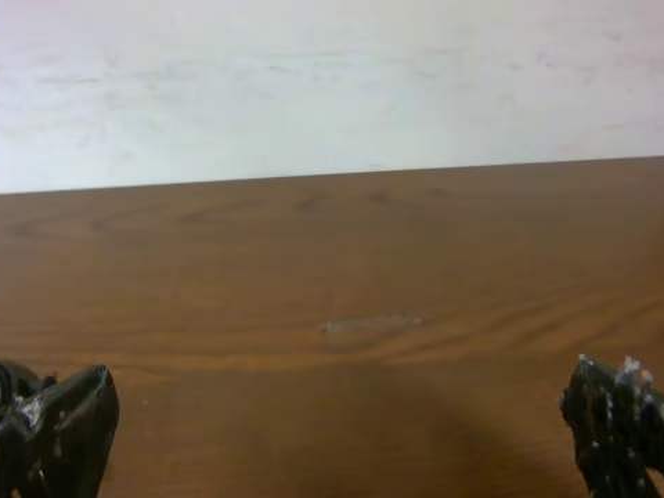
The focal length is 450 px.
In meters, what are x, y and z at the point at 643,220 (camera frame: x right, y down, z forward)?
(0.338, -0.031, 0.482)

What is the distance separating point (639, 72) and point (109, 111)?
2.207 ft

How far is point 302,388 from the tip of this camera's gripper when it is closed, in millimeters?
222

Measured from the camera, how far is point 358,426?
0.280 m

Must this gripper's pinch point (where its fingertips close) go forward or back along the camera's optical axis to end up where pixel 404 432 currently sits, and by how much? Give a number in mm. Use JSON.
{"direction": "forward", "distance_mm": 181}

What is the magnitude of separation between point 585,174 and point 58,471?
25.62 inches

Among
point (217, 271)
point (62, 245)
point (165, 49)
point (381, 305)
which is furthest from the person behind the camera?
point (165, 49)

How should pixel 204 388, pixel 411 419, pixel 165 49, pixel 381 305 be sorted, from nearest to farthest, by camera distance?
pixel 411 419, pixel 204 388, pixel 381 305, pixel 165 49

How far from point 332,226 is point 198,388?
9.34 inches

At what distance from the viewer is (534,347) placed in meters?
0.330

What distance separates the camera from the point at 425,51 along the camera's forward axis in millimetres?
541

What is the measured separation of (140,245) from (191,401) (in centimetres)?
22.7

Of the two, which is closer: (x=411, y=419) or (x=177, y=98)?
(x=411, y=419)

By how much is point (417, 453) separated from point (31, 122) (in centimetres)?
58.1

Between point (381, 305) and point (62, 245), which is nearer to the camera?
point (381, 305)

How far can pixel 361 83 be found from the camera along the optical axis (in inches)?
21.85

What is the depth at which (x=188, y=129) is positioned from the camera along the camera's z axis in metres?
0.568

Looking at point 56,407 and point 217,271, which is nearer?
point 56,407

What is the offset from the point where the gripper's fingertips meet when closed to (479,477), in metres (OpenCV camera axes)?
(0.083, 0.094, 0.155)

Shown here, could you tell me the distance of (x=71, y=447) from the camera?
80mm

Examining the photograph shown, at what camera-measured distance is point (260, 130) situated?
576mm

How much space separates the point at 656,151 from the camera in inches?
24.74

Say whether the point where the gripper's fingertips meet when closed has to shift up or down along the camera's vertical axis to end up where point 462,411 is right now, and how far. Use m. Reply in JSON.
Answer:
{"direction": "down", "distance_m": 0.070}

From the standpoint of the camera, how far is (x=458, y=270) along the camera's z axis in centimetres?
41.6

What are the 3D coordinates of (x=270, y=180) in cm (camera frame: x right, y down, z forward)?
(-8.3, -9.2, 60.2)

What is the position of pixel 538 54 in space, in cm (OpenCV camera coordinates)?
(25.6, -24.1, 55.1)

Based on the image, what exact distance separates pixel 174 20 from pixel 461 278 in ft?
1.388
